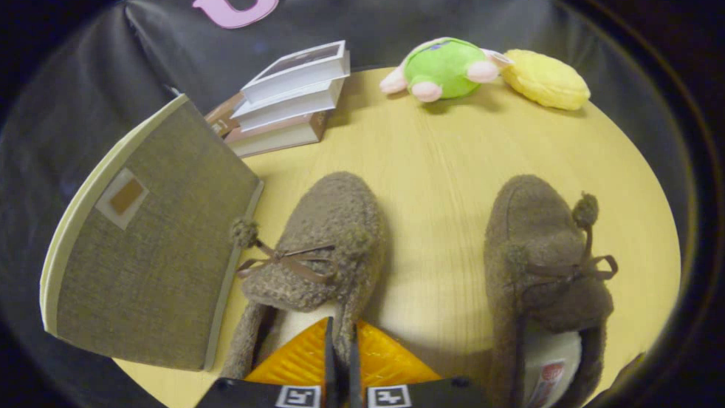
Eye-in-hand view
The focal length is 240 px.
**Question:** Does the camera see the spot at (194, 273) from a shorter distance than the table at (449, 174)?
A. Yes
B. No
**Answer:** A

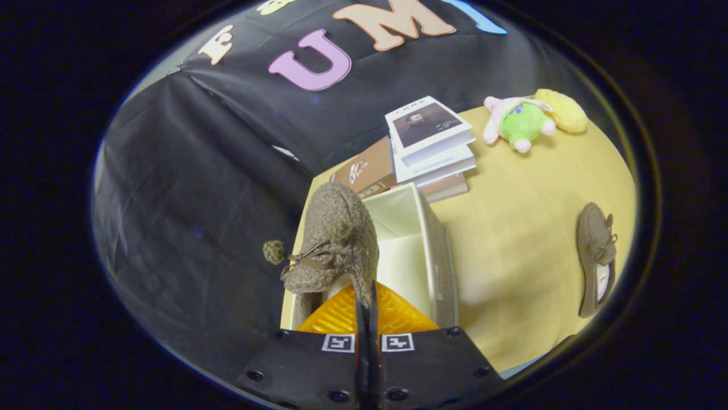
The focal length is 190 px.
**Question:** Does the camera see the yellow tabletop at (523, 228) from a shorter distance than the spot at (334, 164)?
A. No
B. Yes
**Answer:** B

